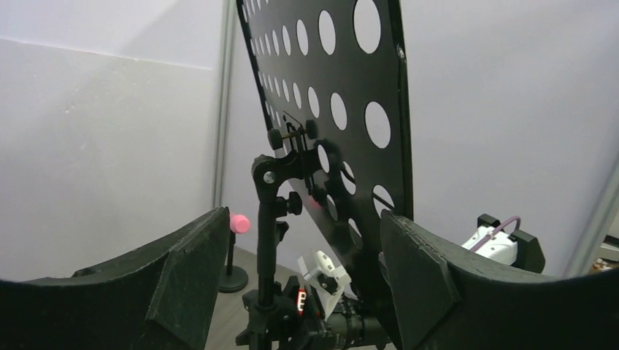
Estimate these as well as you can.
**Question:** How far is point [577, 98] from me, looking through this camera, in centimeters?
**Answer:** 64.7 cm

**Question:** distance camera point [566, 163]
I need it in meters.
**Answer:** 0.677 m

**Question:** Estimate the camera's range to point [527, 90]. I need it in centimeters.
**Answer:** 67.8 cm

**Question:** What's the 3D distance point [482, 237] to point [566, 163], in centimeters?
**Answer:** 33.4 cm

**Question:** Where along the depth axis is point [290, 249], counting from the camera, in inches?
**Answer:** 40.2 in

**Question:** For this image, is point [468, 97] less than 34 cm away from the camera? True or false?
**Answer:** False

